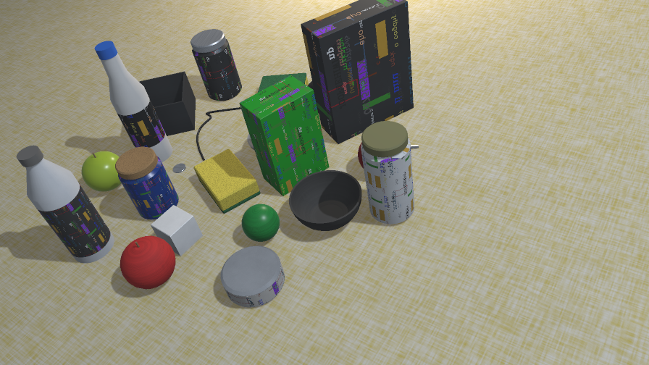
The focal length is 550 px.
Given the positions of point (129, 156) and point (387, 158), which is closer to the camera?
point (387, 158)

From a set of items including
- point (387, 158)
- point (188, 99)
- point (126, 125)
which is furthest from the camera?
point (188, 99)

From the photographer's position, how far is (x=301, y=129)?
843 millimetres

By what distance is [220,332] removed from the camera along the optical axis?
0.728 metres

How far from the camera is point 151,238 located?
2.561 ft

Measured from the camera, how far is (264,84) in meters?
1.080

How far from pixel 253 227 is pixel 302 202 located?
0.096 m

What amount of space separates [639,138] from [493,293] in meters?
0.382

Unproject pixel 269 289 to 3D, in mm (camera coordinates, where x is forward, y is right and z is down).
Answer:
(733, -73, 143)

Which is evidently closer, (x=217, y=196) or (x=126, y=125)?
(x=217, y=196)

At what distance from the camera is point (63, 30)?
4.889 feet

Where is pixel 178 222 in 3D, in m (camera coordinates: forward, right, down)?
(0.821, -0.219, 0.060)

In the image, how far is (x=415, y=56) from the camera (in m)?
1.127

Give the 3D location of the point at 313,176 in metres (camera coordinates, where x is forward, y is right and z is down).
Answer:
(0.854, -0.016, -0.010)

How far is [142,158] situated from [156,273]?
0.631 ft

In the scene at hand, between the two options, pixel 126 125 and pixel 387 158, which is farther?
pixel 126 125

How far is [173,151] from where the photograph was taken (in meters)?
1.026

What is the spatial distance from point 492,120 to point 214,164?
48.3cm

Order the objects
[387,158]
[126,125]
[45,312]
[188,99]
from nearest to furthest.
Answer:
1. [387,158]
2. [45,312]
3. [126,125]
4. [188,99]

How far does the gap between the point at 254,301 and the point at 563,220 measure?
0.445 metres

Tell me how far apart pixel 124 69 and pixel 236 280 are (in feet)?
1.351

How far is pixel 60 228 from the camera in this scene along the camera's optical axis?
79.9 cm

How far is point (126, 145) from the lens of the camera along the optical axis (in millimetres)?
1063
